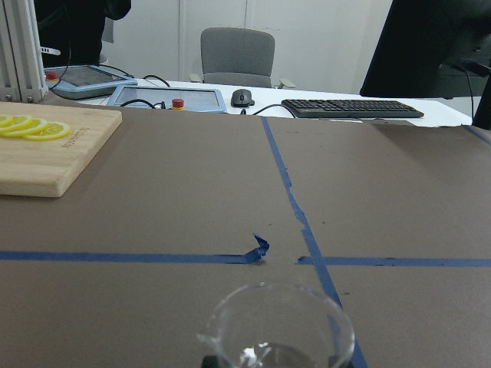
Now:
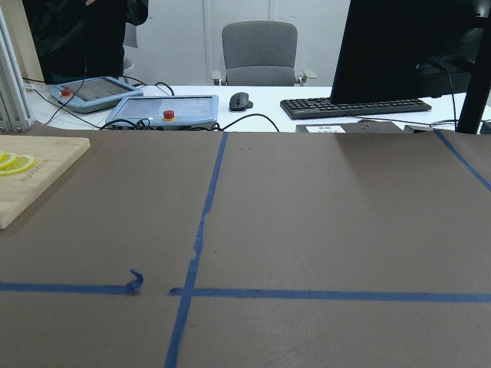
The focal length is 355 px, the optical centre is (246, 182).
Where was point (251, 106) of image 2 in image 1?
[253, 103]
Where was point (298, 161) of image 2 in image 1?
[352, 144]
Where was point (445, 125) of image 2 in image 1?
hidden
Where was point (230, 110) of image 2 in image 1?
[233, 105]
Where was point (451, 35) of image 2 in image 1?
[471, 38]
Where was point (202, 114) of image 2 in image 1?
[211, 106]
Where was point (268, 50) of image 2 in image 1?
[245, 57]
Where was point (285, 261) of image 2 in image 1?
[400, 232]
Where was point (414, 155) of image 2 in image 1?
[456, 144]
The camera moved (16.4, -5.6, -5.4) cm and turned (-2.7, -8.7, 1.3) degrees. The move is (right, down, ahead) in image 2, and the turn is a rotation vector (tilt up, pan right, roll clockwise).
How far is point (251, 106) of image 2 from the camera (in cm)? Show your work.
Same point in image 1: (253, 103)
Lens distortion: small
Without the rotation = (253, 103) rotated by (2.7, 8.7, -1.3) degrees = (306, 83)
Shift in x = 306 - 251 = 55 px
Pixels from centre = 306 - 246 = 60 px
Depth = (focal length · move right - pixels from centre · move ahead) / shift = (355 · 16.4 - 60 · (-5.4)) / 55 = (5822 - (-324)) / 55 = 6146 / 55 = 111.7 cm
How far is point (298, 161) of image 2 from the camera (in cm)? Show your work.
Same point in image 1: (352, 144)
Lens distortion: small
Without the rotation = (352, 144) rotated by (2.7, 8.7, -1.3) degrees = (414, 121)
Shift in x = 414 - 298 = 116 px
Pixels from centre = 414 - 246 = 168 px
Depth = (focal length · move right - pixels from centre · move ahead) / shift = (355 · 16.4 - 168 · (-5.4)) / 116 = (5822 - (-907.2)) / 116 = 6729.2 / 116 = 58.0 cm
